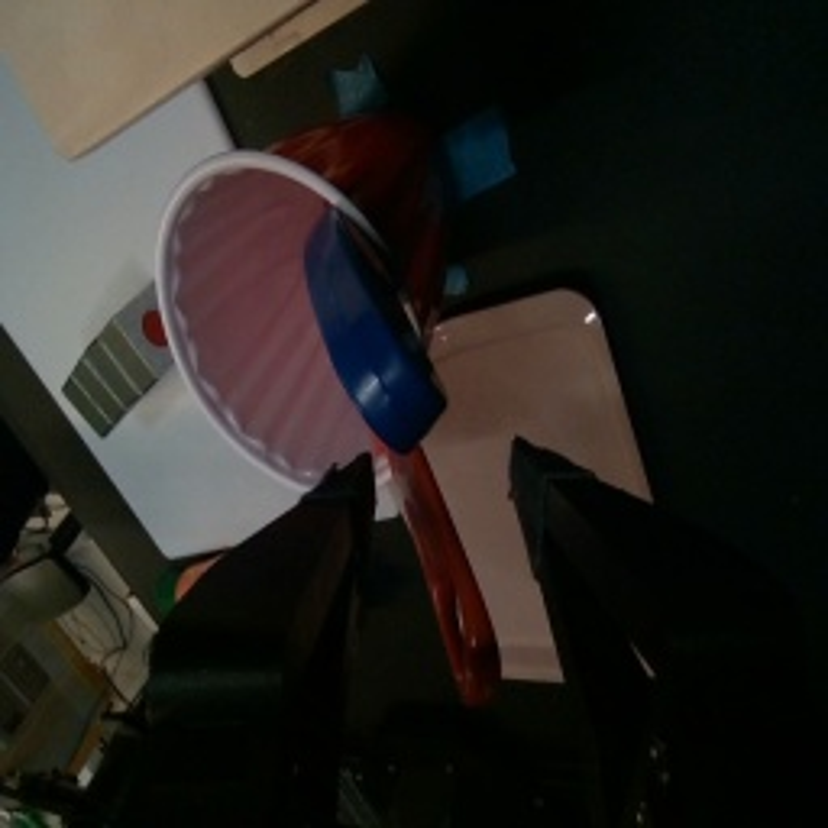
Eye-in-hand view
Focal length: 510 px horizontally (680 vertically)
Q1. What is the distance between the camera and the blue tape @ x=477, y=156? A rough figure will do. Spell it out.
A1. Twenty-two centimetres.

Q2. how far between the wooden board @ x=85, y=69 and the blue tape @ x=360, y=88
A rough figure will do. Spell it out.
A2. Eleven centimetres.

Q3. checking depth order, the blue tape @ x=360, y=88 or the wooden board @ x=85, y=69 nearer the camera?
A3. The wooden board.

